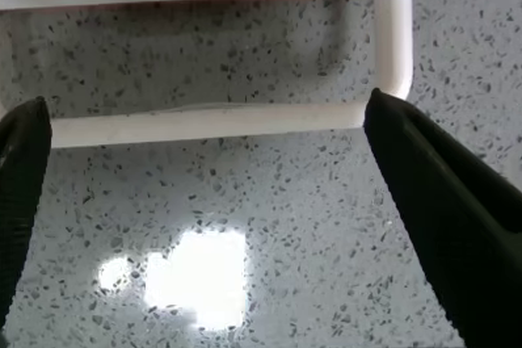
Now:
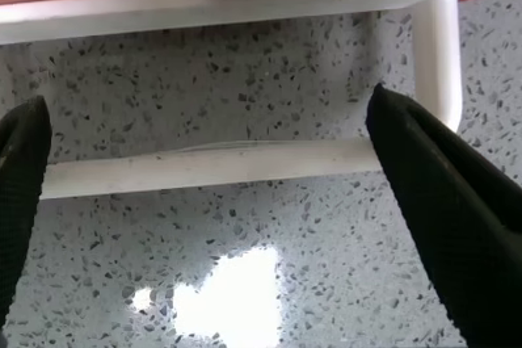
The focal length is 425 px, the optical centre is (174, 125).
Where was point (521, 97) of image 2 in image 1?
[464, 75]
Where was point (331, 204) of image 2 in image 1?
[300, 165]
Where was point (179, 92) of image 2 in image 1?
[167, 61]
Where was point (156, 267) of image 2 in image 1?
[143, 220]
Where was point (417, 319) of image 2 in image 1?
[370, 268]
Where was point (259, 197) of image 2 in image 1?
[236, 159]
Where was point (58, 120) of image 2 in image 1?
[55, 85]
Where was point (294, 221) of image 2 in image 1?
[267, 180]
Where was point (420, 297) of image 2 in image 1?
[374, 248]
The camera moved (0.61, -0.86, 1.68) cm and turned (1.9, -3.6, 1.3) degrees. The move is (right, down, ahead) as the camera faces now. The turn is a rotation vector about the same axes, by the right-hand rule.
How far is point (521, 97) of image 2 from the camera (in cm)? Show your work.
Same point in image 1: (464, 75)
Lens distortion: small
With the camera's turn undone = (464, 75) rotated by (-1.9, 3.6, -1.3) degrees = (503, 80)
Shift in x = 503 - 521 = -18 px
Pixels from centre = 503 - 174 = 329 px
Depth = (focal length * move right - pixels from centre * move ahead) / shift = (425 * 0.61 - 329 * 1.68) / (-18) = (259.25 - 552.72) / (-18) = -293.47 / (-18) = 16.3 cm
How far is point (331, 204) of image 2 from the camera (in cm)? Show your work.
Same point in image 1: (300, 165)
Lens distortion: small
With the camera's turn undone = (300, 165) rotated by (-1.9, 3.6, -1.3) degrees = (331, 177)
Shift in y = 177 - 204 = -27 px
Pixels from centre = 177 - 125 = 52 px
Depth = (focal length * move down - pixels from centre * move ahead) / shift = (425 * (-0.86) - 52 * 1.68) / (-27) = (-365.5 - 87.36) / (-27) = -452.86 / (-27) = 16.8 cm
